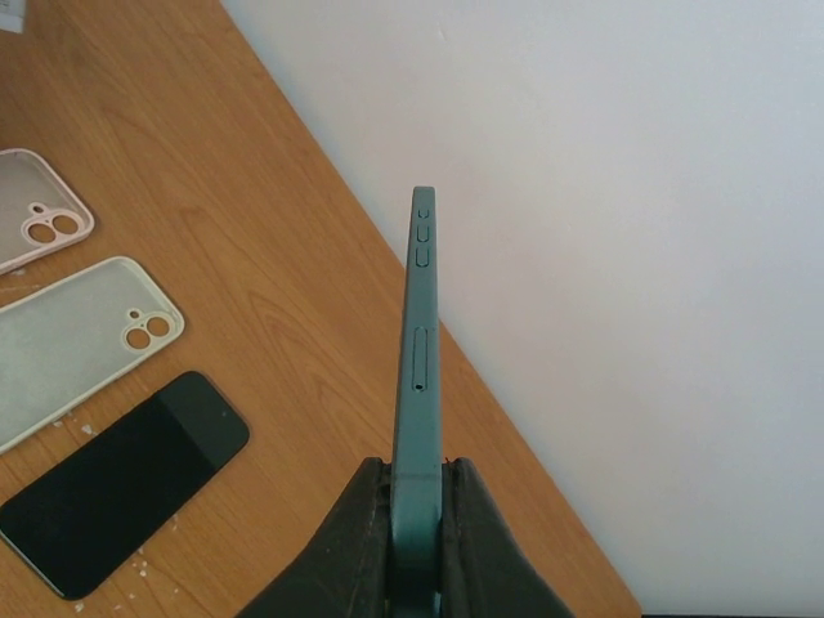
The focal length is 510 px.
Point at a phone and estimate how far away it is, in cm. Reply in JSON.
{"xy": [75, 524], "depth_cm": 29.6}
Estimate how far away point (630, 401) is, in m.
0.533
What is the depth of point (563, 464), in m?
0.618
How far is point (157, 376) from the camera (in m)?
0.367
